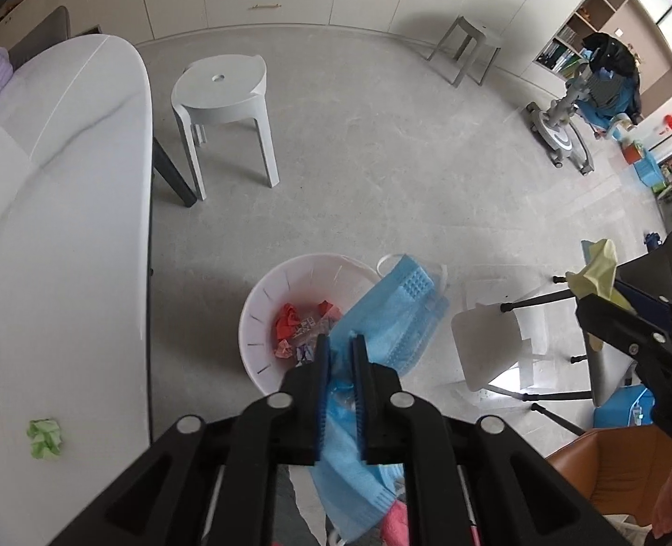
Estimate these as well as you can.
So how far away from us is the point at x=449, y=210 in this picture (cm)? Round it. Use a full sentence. From where the picture was taken, the point at x=449, y=210 is about 113 cm away.
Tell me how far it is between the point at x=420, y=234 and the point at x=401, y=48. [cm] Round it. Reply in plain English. Straight-line distance, the point at x=420, y=234 to the point at x=401, y=48: 137 cm.
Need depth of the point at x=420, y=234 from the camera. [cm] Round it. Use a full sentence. The distance between the lens and the point at x=420, y=234 is 107 cm.
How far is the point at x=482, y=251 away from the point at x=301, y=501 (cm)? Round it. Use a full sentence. The actual distance between the point at x=482, y=251 and the point at x=301, y=501 is close to 120 cm.
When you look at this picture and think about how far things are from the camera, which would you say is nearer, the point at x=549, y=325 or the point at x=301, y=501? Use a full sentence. In the depth comparison of the point at x=549, y=325 and the point at x=301, y=501, the closer one is the point at x=301, y=501.
